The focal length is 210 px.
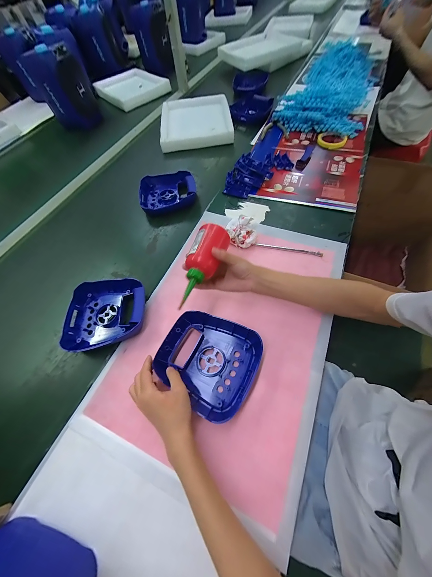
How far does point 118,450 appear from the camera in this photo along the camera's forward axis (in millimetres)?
359

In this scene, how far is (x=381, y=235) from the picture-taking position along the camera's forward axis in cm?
116.4

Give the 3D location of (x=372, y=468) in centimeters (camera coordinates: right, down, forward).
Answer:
(28.0, 32.3, 37.3)

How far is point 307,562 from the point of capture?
14.00 inches

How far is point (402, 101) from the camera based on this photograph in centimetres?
107.4

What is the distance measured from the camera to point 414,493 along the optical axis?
290mm

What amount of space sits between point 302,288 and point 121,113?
50.71 inches

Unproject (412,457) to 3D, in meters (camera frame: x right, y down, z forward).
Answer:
(0.298, 0.256, 0.315)

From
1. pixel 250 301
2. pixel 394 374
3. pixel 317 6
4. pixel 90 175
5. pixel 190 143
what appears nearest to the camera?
pixel 250 301

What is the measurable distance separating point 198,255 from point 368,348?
119.0 cm

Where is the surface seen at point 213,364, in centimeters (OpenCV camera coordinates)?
(-0.5, 14.6, 40.1)

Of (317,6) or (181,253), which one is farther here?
(317,6)

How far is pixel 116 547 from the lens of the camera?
30.1 cm

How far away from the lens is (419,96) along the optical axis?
1.001 meters

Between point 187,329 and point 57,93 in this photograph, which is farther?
point 57,93

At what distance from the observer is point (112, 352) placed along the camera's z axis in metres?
0.452

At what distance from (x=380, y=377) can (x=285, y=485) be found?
108.5cm

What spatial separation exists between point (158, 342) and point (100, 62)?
1.754 metres

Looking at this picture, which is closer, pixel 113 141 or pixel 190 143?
pixel 190 143

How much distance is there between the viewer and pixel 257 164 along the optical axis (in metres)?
0.675

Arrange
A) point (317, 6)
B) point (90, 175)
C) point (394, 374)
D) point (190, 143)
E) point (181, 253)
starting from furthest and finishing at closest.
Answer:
1. point (317, 6)
2. point (394, 374)
3. point (90, 175)
4. point (190, 143)
5. point (181, 253)

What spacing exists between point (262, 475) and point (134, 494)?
0.206 m

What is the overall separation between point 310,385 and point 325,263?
0.951 feet
